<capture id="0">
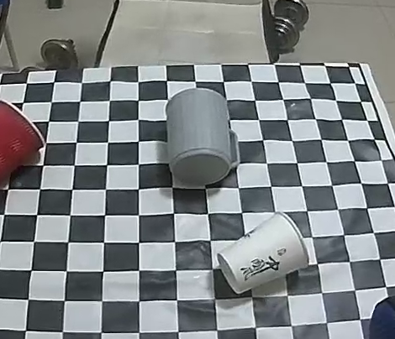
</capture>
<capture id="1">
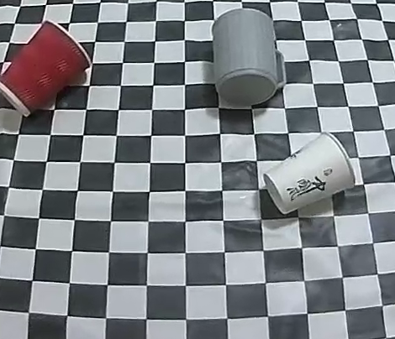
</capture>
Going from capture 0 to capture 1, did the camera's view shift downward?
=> yes
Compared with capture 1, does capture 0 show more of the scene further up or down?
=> up
